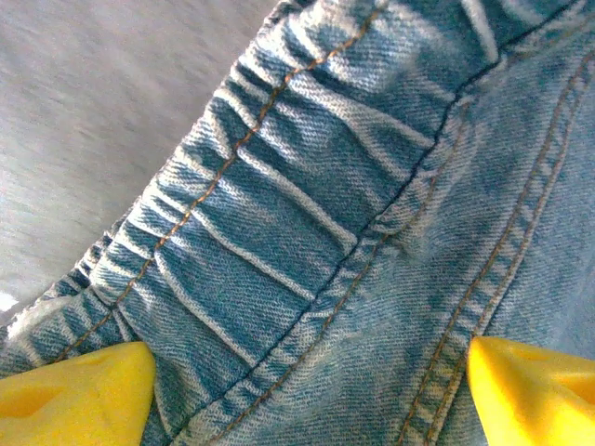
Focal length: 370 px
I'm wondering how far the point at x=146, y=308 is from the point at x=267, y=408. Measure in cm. 4.1 centimeters.
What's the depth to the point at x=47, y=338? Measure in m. 0.086 meters.
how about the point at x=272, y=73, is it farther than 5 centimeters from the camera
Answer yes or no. Yes.
